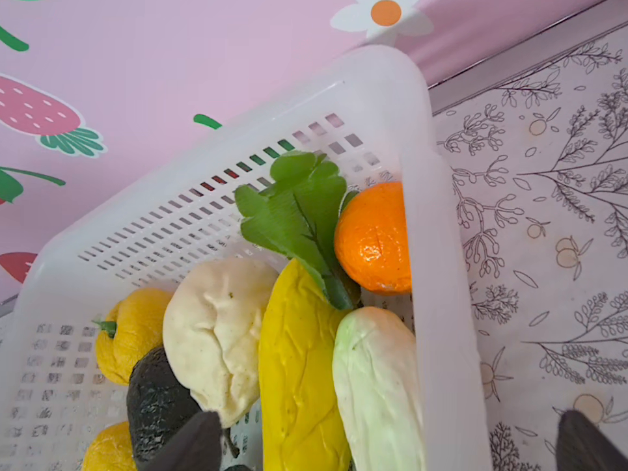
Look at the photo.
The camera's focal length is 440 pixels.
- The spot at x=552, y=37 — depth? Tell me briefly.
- The range from the camera to the spot at x=552, y=37 is 9.1 in.
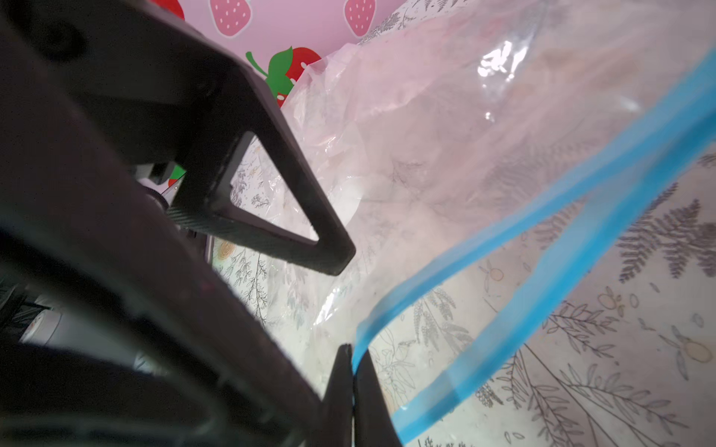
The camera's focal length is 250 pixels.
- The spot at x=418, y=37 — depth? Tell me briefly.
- The range from the camera to the spot at x=418, y=37 is 14.9 in.
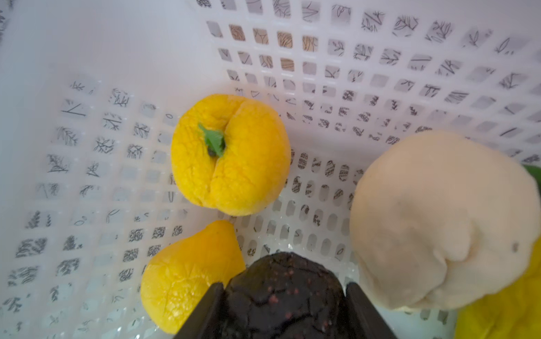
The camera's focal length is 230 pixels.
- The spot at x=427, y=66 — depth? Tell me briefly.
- The range from the camera to the spot at x=427, y=66 is 3.2 in.
